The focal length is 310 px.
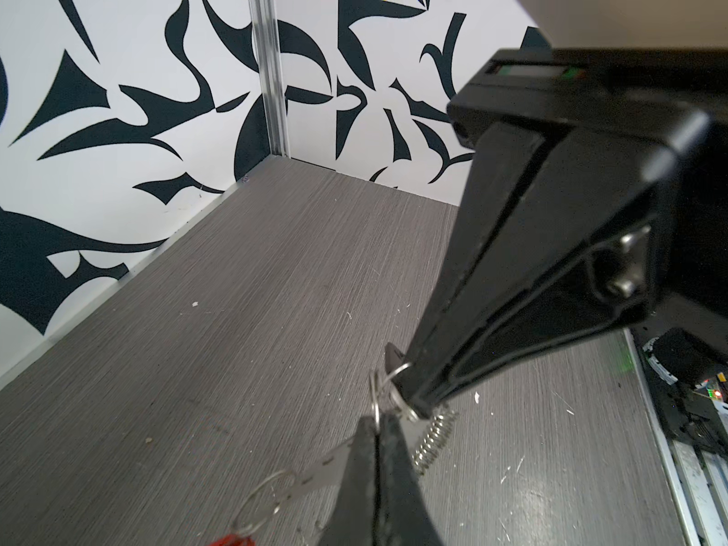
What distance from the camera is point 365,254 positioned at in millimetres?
519

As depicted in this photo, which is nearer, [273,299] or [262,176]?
[273,299]

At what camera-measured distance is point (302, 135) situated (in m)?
0.724

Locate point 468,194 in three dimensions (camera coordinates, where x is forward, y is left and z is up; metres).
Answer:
(0.089, -0.031, 0.022)

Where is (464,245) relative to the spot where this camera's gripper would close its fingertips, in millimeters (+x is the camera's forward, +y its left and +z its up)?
(-10, -26, 55)

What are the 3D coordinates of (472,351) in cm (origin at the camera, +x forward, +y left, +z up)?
(8.6, -3.1, -2.1)

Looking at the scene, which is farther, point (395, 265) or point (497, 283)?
point (395, 265)

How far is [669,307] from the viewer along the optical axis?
88 millimetres

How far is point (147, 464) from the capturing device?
310 mm

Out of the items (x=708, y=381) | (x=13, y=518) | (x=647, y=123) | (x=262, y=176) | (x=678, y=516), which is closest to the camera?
(x=647, y=123)

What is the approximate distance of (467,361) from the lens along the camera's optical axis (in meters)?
0.096

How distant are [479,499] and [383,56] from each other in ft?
2.134

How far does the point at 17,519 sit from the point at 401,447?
0.395 metres

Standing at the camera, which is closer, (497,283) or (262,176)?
(497,283)

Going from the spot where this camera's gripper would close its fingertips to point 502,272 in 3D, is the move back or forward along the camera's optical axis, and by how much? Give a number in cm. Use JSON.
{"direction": "back", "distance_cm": 2.0}

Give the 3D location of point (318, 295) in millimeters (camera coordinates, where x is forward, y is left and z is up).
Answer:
(457, 66, -29)

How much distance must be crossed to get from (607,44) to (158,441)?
1.389 ft

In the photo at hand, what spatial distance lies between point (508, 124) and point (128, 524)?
0.397 metres

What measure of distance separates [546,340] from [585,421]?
1.223ft

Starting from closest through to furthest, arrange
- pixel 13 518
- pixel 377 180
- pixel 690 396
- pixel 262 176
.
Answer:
1. pixel 13 518
2. pixel 690 396
3. pixel 262 176
4. pixel 377 180

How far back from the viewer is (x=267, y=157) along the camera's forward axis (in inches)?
28.61

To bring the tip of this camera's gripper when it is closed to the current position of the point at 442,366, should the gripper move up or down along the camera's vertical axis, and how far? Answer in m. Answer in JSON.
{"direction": "up", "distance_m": 0.023}

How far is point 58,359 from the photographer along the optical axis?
1.212 ft

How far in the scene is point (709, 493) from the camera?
1.058ft

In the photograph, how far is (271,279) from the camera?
469mm

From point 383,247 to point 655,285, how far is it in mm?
456

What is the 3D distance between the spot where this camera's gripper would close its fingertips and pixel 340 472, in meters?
0.260
